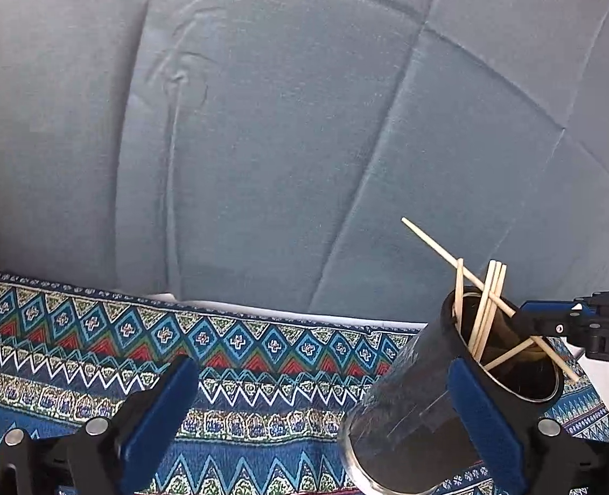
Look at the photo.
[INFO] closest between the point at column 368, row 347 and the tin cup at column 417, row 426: tin cup at column 417, row 426
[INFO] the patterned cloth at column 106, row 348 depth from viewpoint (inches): 9.9
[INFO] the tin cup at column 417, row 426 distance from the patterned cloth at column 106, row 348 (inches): 10.4
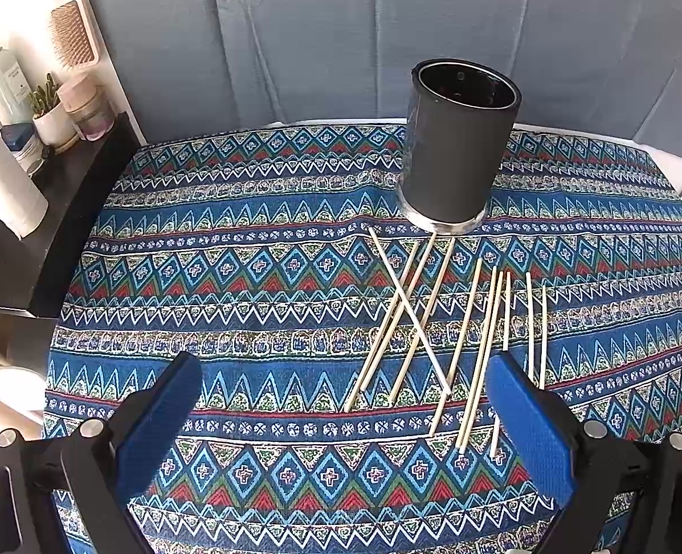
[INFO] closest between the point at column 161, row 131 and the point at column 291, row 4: point at column 291, row 4
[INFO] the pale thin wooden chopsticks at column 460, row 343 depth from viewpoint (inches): 12.1
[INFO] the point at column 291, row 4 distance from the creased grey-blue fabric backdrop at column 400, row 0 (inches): 5.2
